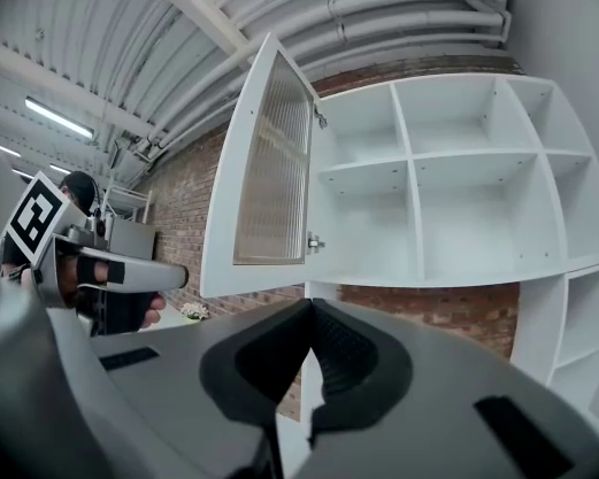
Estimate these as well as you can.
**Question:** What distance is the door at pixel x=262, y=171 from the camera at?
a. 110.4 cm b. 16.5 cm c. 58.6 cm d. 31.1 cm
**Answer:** d. 31.1 cm

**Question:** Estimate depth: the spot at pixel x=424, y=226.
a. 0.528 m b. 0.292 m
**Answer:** a. 0.528 m

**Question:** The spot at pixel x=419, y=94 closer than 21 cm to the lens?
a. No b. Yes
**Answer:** a. No

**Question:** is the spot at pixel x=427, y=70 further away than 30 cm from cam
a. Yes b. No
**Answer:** a. Yes

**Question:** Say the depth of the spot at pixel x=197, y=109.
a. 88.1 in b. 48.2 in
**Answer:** b. 48.2 in

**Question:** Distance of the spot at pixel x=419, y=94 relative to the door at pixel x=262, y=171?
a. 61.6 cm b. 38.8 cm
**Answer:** a. 61.6 cm

